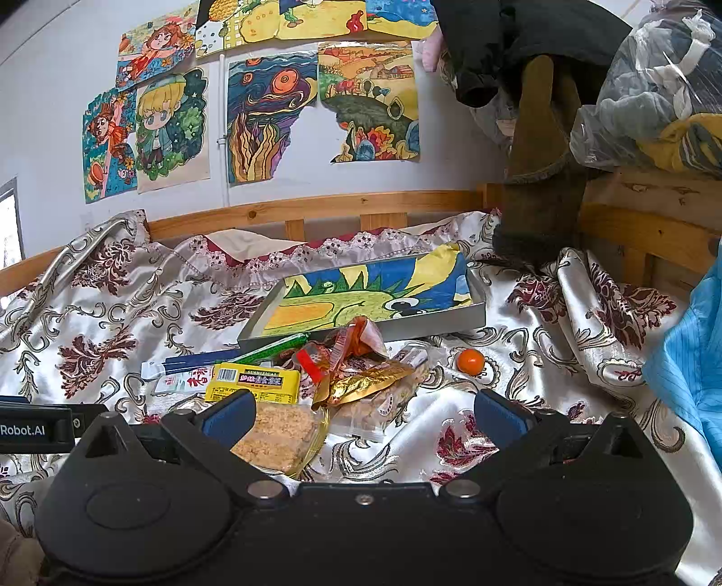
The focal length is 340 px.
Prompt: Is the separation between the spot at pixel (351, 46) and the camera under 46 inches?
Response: Yes.

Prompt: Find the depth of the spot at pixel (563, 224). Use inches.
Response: 18 inches.

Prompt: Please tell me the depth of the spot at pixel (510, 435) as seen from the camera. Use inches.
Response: 4 inches.

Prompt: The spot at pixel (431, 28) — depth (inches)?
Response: 27 inches.

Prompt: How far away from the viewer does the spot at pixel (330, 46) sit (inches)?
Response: 28 inches.

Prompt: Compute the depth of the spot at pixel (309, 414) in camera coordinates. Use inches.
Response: 12 inches.

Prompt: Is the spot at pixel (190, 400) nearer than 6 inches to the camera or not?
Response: No.

